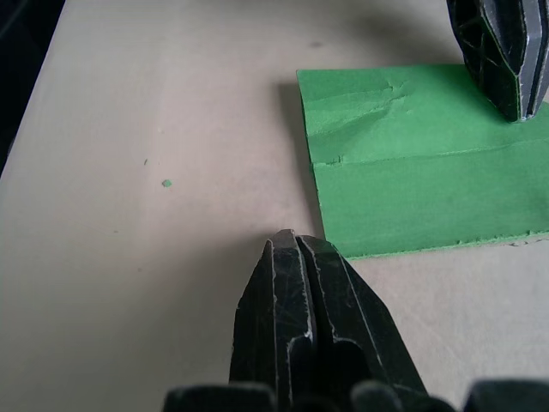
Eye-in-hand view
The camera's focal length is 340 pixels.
**For the log: distance between pixel (129,282) and pixel (391,243) in centimetres?**
8.2cm

**Seen from the camera, which is farther off, pixel (261,127) or pixel (129,282)?**
Pixel (261,127)

**Which of the two, pixel (391,243) or pixel (456,100), is further from the camera?**
Pixel (456,100)

**So how far away from us is pixel (66,169) in this picture in centimetres?**
11.9cm

**i need the depth for pixel (430,161)
[centimetres]**
12.0cm

**What depth does the camera see pixel (268,184) at in centimetres?**
11.9cm

